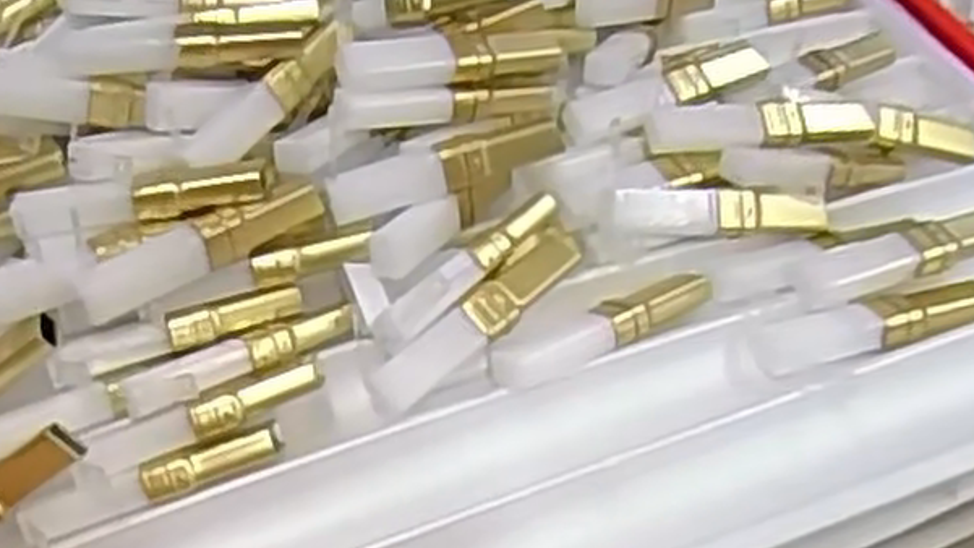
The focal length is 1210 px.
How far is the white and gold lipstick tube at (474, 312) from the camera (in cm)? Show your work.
Edges: (374, 403), (576, 239)
Physical size: about 7.7 cm
Apparent size = sqrt((576 - 374)^2 + (403 - 239)^2) = 260 px
Distance = focal length * physical size / apparent size = 1210 * 7.7 / 260 = 35.8 cm
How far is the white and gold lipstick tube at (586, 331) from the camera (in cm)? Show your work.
Edges: (491, 377), (713, 285)
Physical size: about 7.2 cm
Apparent size = sqrt((713 - 491)^2 + (377 - 285)^2) = 240 px
Distance = focal length * physical size / apparent size = 1210 * 7.2 / 240 = 36.3 cm
